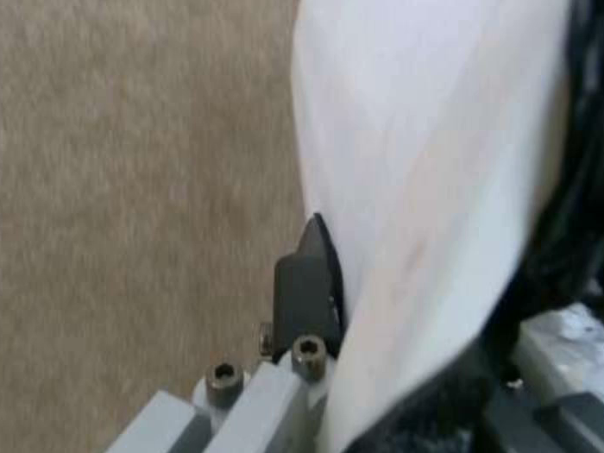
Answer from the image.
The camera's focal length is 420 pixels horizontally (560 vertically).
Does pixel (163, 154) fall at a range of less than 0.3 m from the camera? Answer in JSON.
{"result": false}
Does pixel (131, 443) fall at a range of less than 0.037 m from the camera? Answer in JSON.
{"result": false}
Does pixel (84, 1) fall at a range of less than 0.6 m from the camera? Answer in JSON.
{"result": true}
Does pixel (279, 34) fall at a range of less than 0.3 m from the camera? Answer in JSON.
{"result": false}
